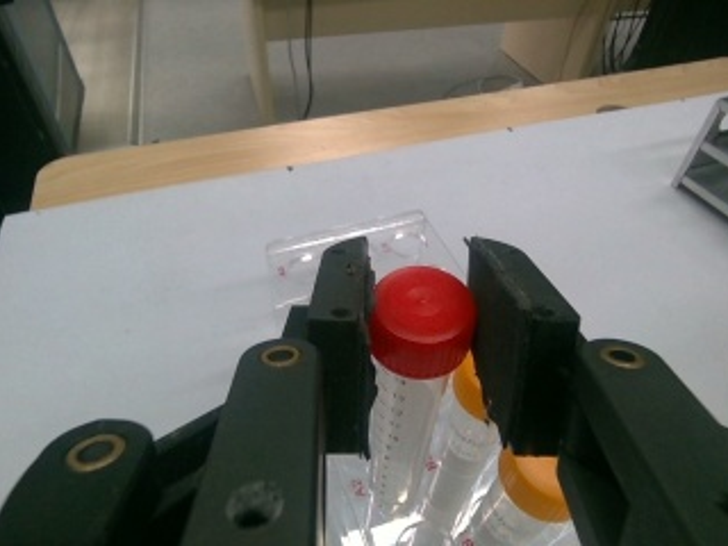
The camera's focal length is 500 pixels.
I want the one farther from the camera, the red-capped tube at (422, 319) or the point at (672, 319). point at (672, 319)
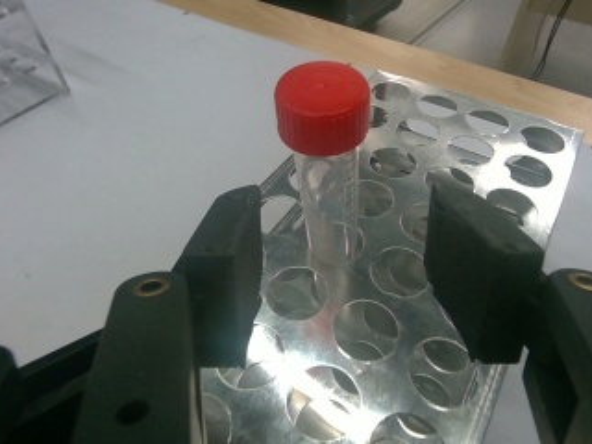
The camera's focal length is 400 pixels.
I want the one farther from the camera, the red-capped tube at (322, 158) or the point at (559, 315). red-capped tube at (322, 158)
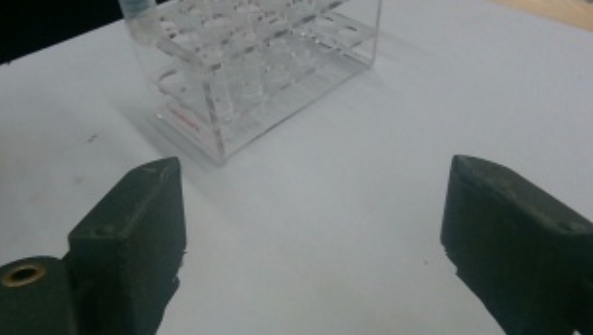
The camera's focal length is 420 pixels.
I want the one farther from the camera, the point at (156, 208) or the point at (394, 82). point at (394, 82)
